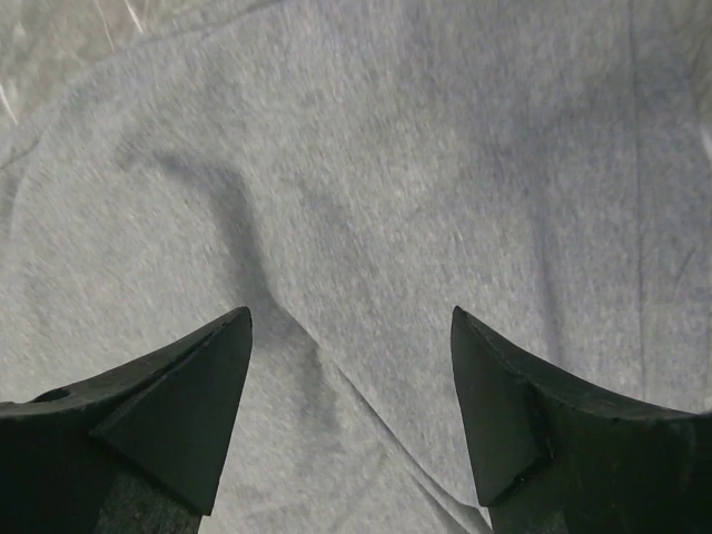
How far does the camera sit from the point at [528, 365]?
=> ~95 millimeters
How far does the camera sit from the point at [246, 326]?
=> ~144 millimeters
How far does the camera sit from the point at [427, 490]?
=> ~300 millimeters
How far does the camera sit from the point at [228, 78]?
=> ~253 millimeters
How far does the camera sit from the point at [367, 406]?
=> ~294 millimeters
